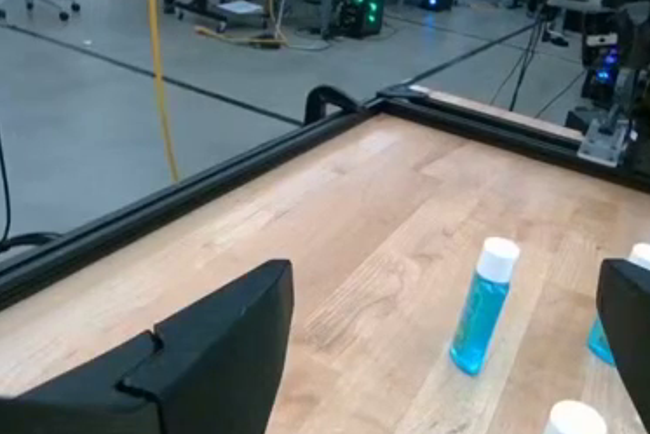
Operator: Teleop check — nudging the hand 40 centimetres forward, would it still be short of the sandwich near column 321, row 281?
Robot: I don't see the sandwich anywhere in the frame.
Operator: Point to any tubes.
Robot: column 483, row 304
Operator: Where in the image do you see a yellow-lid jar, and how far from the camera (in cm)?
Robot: There isn't a yellow-lid jar in this view.
